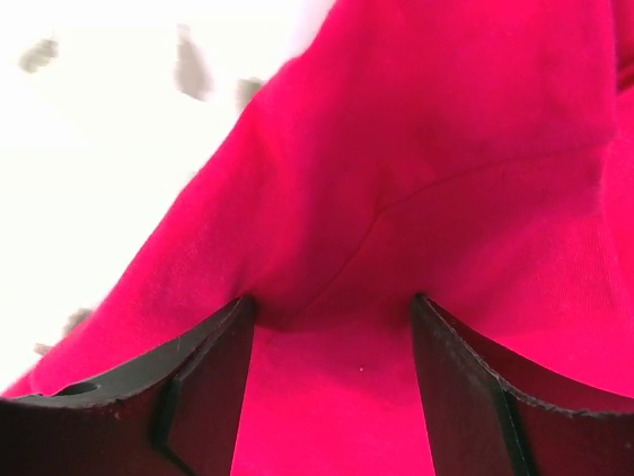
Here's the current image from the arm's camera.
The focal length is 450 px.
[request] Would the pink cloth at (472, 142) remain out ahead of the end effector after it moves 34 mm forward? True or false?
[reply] false
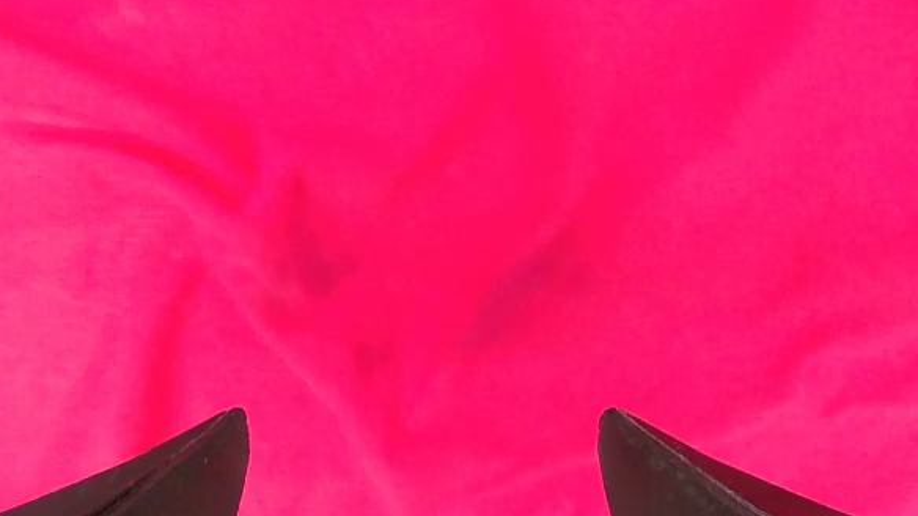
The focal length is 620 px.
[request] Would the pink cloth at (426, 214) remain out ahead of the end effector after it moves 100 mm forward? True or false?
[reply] false
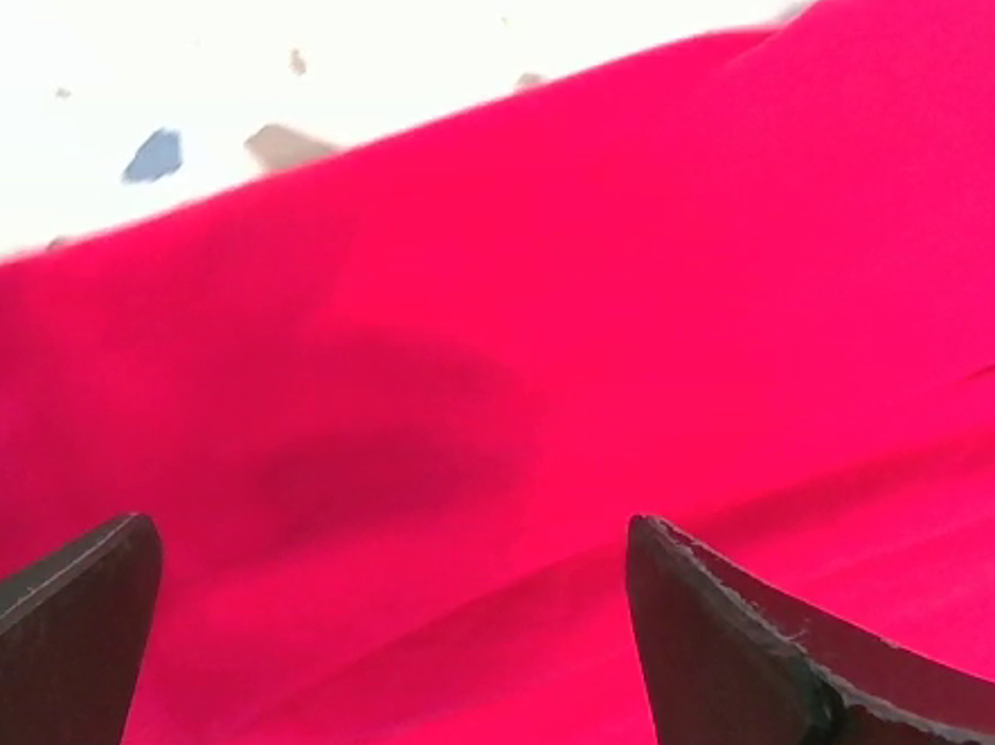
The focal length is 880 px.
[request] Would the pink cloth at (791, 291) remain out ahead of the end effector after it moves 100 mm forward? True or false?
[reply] false
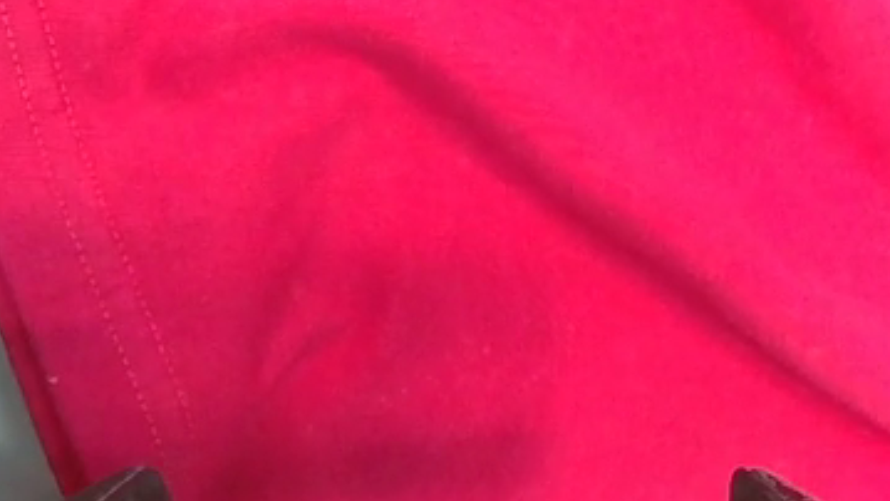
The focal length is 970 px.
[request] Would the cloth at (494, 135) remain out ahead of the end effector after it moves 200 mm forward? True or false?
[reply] false
